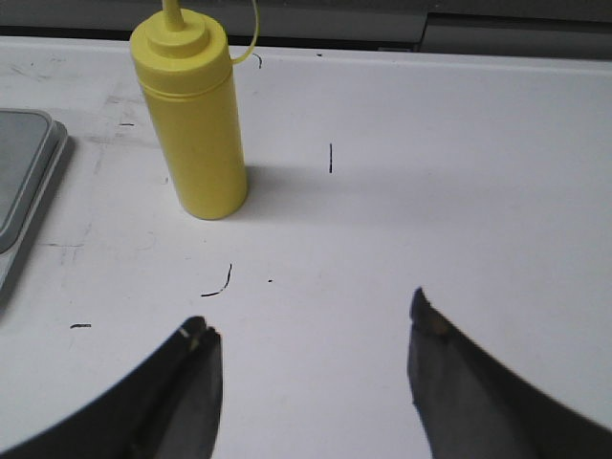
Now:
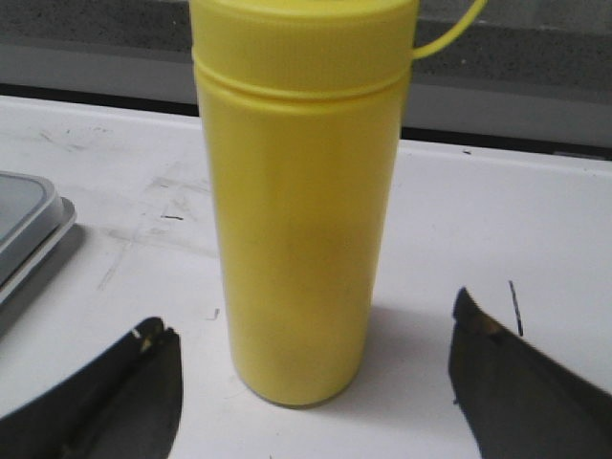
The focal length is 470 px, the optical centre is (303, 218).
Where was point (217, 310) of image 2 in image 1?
[166, 178]
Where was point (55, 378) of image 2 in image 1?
[88, 222]
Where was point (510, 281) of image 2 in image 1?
[330, 144]
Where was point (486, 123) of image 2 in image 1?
[331, 32]
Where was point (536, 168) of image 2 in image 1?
[362, 63]
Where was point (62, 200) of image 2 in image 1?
[56, 122]
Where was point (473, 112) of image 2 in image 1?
[321, 25]
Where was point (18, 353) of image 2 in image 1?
[63, 213]
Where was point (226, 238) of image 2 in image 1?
[165, 147]
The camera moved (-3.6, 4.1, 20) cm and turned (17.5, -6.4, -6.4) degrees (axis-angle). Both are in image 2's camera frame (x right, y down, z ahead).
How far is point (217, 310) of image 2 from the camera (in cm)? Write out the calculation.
Same point in image 1: (166, 178)
Lens distortion: small
Without the rotation = (166, 178) rotated by (-17.5, 6.4, 6.4) degrees = (217, 310)
Parallax in x = 217 - 217 = 0 px, too small to triangulate
Depth ≈ 24.6 cm
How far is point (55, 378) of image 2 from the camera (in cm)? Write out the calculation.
Same point in image 1: (88, 222)
Lens distortion: small
Without the rotation = (88, 222) rotated by (-17.5, 6.4, 6.4) degrees = (134, 345)
Parallax in x = 134 - 55 = 79 px
Pixels from centre = 134 - 303 = -169 px
Depth = (focal length · move right - pixels from centre · move ahead) / parallax = (470 · (-3.6) - (-169) · 20) / 79 = (-1692 - (-3380)) / 79 = 1688 / 79 = 21.4 cm
